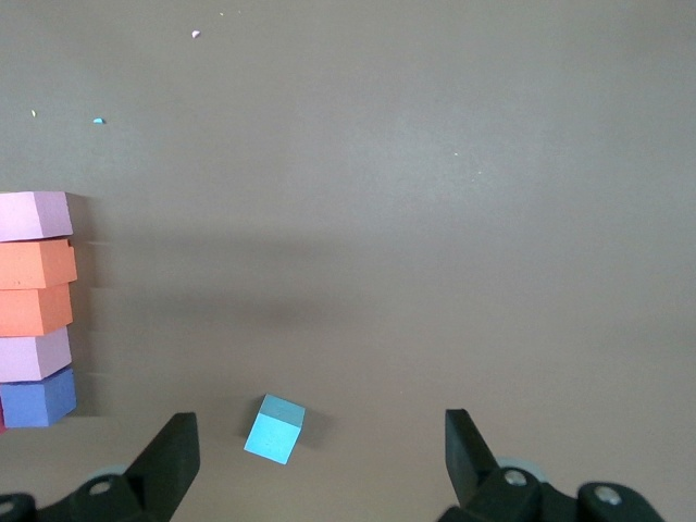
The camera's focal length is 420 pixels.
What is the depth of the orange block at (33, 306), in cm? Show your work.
True span ≈ 6.0 cm
Edges: (32, 289), (37, 335)
Span in the image = √((37 − 32)² + (335 − 289)²) = 46 px
Distance = focal length × true span ÷ span in the image = 420 × 6.0 ÷ 46 = 54.8 cm
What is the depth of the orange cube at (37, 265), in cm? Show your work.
True span ≈ 5.8 cm
Edges: (36, 242), (38, 287)
Span in the image = √((38 − 36)² + (287 − 242)²) = 45 px
Distance = focal length × true span ÷ span in the image = 420 × 5.8 ÷ 45 = 54.1 cm
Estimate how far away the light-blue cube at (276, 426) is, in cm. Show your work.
True span ≈ 7.8 cm
Edges: (265, 456), (287, 401)
Span in the image = √((287 − 265)² + (456 − 401)²) = 59 px
Distance = focal length × true span ÷ span in the image = 420 × 7.8 ÷ 59 = 55.5 cm
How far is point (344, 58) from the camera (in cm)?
54.8
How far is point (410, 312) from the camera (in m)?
0.596
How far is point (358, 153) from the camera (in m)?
0.565
